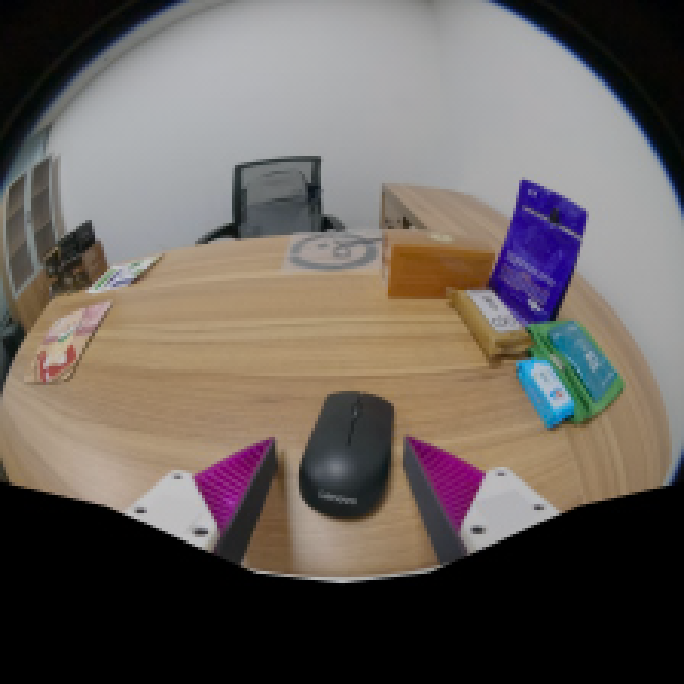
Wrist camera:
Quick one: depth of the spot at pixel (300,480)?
16.3 cm.
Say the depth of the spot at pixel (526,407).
22.1 cm.
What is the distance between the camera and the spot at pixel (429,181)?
138.2 cm.
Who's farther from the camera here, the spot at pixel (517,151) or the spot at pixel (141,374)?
The spot at pixel (517,151).
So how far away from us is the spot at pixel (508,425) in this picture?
20.8 cm.
